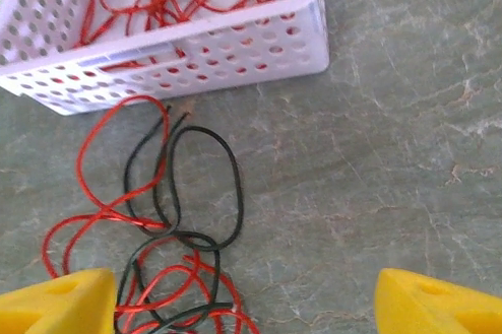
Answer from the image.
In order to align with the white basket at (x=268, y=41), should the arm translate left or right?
right
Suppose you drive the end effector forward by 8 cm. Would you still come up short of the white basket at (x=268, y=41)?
Yes.
